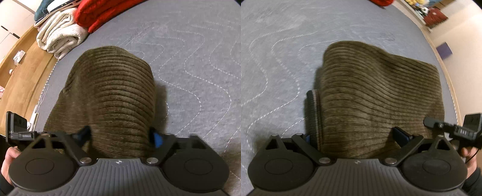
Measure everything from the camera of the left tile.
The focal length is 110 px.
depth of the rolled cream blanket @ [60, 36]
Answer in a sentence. That's 76.5 cm.
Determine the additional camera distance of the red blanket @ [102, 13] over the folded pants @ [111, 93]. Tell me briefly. Around 51.8 cm, I think.
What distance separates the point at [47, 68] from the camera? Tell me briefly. About 102.4 cm.
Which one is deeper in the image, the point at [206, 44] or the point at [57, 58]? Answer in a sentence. The more distant is the point at [57, 58].
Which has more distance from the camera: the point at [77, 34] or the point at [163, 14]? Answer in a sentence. The point at [77, 34] is the more distant one.
